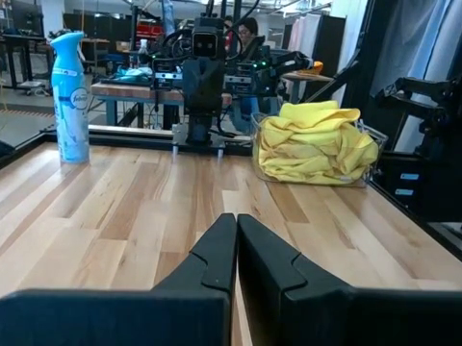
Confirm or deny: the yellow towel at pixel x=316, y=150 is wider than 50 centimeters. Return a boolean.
false
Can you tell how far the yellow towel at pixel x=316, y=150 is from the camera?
0.598 meters
